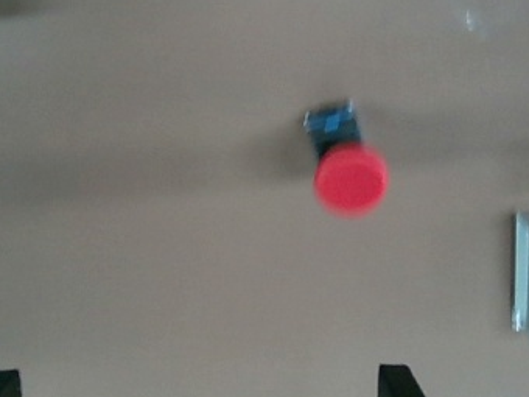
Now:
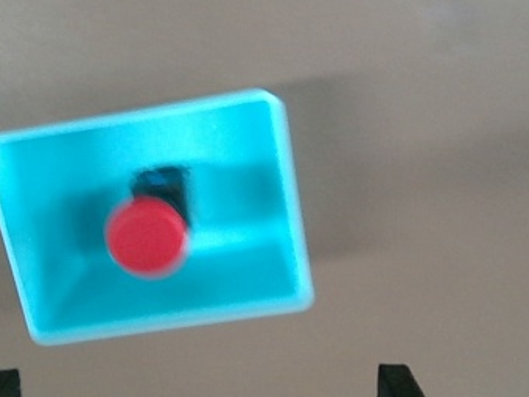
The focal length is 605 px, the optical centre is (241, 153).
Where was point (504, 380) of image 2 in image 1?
[185, 166]
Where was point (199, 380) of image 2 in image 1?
out of view
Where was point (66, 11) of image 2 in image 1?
out of view
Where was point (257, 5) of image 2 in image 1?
out of view
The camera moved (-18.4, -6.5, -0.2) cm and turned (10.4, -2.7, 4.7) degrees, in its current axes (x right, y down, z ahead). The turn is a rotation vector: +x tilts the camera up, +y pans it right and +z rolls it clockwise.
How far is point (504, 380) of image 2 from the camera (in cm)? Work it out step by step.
Match in image 1: (185, 166)
Lens distortion: small
Corrected for the turn = (185, 166) rotated by (-10.4, 2.7, -4.7) degrees = (219, 281)
Parallax in x = 219 - 504 = -285 px
Pixels from centre = 219 - 241 = -22 px
Depth = (focal length · move right - pixels from centre · move ahead) / parallax = (605 · (-18.4) - (-22) · (-0.2)) / (-285) = (-11132 - 4.4) / (-285) = -11136.4 / (-285) = 39.1 cm
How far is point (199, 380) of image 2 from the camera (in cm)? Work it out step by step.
Match in image 1: out of view, so can't triangulate
Depth ≈ 39.2 cm
